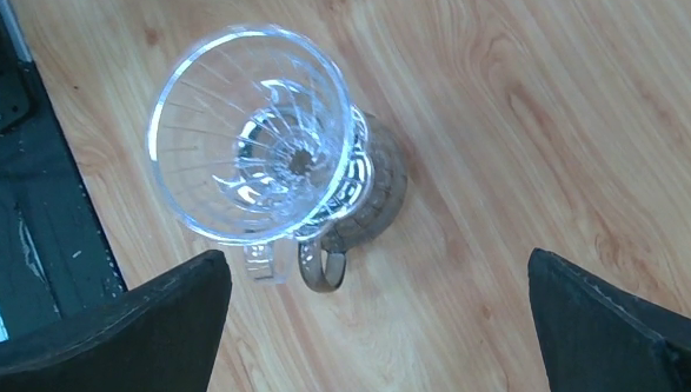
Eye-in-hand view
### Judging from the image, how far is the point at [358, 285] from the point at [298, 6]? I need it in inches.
approx. 9.4 in

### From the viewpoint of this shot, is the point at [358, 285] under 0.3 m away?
no

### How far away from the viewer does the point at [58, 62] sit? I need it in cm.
approx. 48.8 cm

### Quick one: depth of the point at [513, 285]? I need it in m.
approx. 0.364 m

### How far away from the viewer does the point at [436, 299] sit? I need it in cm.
approx. 37.8 cm

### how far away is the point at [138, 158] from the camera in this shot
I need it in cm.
approx. 45.6 cm

